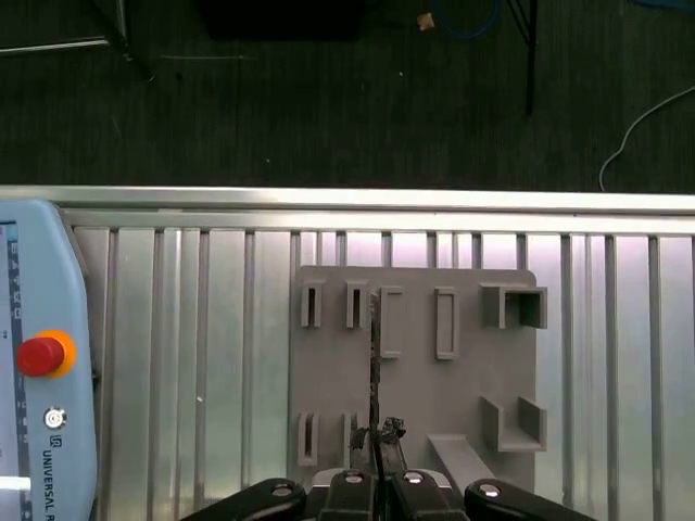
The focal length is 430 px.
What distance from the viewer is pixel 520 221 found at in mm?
376

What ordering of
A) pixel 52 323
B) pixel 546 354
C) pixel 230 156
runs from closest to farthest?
pixel 52 323
pixel 546 354
pixel 230 156

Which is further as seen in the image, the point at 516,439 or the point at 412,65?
the point at 412,65

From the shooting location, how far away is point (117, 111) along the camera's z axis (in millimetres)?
1192

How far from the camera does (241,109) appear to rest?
1.180m

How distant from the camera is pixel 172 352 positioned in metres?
0.366

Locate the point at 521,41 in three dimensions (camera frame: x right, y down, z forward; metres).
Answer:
(0.497, -0.636, 1.205)

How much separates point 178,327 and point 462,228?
259mm

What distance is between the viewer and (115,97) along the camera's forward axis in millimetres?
1193

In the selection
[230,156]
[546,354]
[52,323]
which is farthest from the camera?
[230,156]

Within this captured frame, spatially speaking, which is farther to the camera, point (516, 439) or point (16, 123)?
point (16, 123)

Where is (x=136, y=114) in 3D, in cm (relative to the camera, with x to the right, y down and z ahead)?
(-58.4, -42.4, 118.9)

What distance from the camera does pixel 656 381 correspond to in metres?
0.374

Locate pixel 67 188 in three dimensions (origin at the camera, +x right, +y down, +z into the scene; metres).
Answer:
(-0.240, -0.068, 0.368)

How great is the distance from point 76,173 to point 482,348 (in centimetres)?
123.4

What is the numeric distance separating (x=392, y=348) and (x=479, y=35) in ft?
3.816

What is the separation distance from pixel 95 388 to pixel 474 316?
1.077ft

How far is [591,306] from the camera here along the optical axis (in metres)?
0.375

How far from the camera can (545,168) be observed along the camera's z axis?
118.4 cm

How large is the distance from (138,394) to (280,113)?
971mm

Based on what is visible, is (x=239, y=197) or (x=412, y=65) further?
(x=412, y=65)

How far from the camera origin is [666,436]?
371 millimetres

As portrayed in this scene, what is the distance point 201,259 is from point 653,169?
1.316 meters
